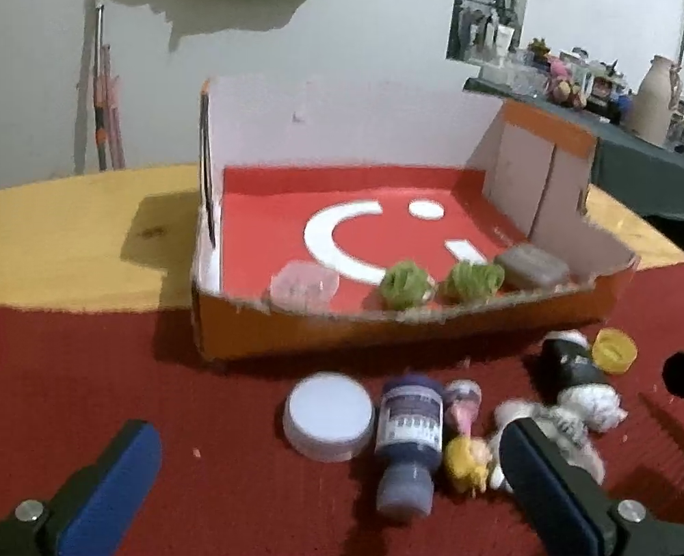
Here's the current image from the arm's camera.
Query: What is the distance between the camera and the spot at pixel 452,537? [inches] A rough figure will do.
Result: 6in
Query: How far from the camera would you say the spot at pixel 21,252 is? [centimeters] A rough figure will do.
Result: 29cm
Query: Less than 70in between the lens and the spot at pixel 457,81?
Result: yep
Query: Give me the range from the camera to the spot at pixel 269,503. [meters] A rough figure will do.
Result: 0.15m
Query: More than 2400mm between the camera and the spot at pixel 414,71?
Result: nope
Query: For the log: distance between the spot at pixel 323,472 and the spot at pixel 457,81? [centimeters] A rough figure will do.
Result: 164cm
